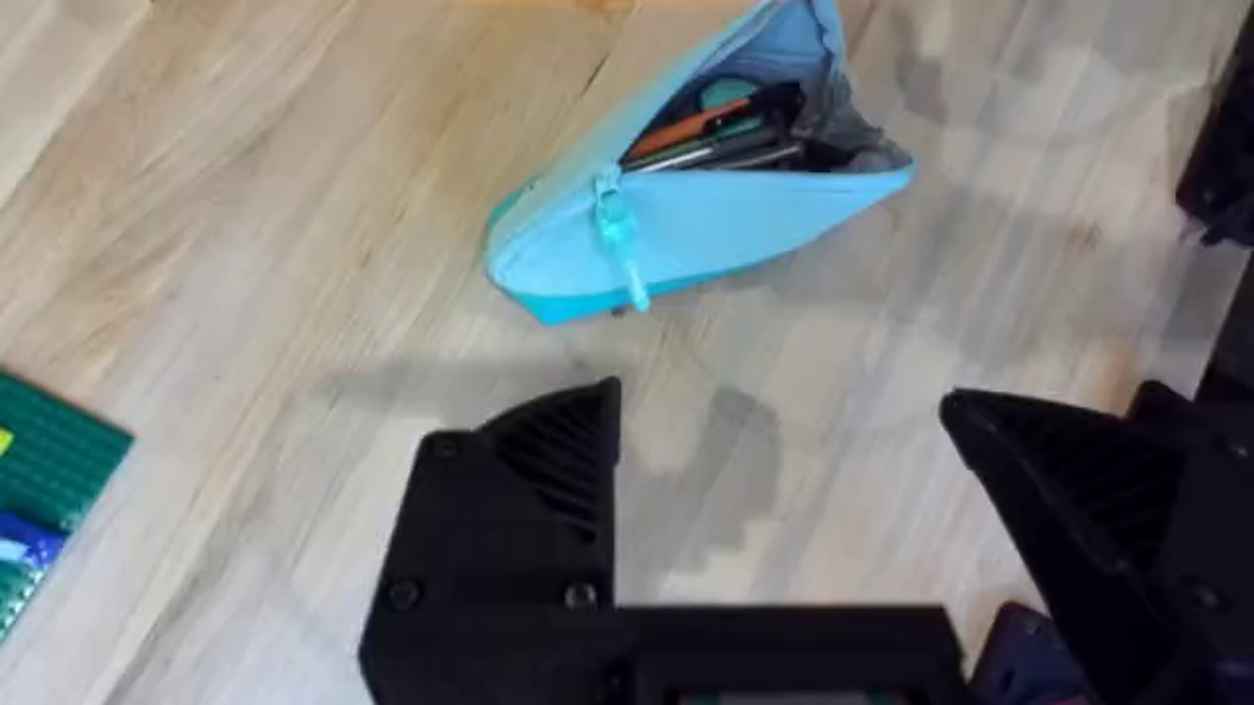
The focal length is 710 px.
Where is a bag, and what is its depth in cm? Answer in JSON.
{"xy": [608, 237], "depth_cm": 34.6}
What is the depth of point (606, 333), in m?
0.420
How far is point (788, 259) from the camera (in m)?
0.446
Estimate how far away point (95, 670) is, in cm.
35.6
